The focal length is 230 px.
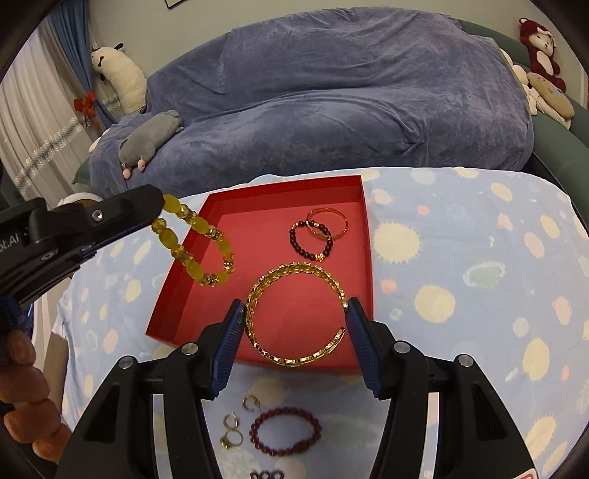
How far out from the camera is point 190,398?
0.052 metres

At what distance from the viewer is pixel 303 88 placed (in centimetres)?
89.6

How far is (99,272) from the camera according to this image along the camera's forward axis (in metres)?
0.398

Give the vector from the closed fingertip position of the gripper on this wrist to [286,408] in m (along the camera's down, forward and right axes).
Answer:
(0.116, 0.050, -0.010)

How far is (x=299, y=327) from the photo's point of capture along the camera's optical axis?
0.231m

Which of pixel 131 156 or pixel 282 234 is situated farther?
pixel 131 156

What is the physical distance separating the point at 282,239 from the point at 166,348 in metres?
0.222

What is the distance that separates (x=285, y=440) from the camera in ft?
0.520

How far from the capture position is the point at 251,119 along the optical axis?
2.712ft

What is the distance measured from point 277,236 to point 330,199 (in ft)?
0.313

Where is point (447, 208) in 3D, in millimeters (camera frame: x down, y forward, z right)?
(-58, 277, 221)

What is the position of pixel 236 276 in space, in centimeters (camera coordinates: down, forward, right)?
(3.7, 29.4, -7.7)

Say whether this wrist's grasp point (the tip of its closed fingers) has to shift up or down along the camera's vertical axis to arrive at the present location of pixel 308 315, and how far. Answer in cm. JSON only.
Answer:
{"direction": "down", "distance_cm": 3.6}

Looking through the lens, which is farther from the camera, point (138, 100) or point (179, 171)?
point (138, 100)

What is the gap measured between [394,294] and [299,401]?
0.484 ft

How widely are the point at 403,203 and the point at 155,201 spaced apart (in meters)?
0.308

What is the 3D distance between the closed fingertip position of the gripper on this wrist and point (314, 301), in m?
0.120

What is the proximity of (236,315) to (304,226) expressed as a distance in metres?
0.230

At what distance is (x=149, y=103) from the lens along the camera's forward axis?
1.127 metres

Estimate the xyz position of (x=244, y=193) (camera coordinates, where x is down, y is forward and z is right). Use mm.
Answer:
(-85, 342, -80)

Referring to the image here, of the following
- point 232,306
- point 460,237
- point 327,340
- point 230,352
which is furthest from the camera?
point 460,237

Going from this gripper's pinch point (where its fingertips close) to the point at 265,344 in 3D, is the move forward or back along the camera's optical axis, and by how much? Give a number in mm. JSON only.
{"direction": "forward", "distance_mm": 97}

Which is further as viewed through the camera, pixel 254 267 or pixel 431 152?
pixel 431 152

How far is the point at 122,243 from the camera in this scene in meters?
0.439

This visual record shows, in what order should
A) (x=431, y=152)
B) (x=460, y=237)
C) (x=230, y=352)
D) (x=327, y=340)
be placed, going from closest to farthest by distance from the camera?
(x=230, y=352), (x=327, y=340), (x=460, y=237), (x=431, y=152)

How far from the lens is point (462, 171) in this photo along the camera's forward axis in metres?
0.312

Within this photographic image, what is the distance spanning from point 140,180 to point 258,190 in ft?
3.073
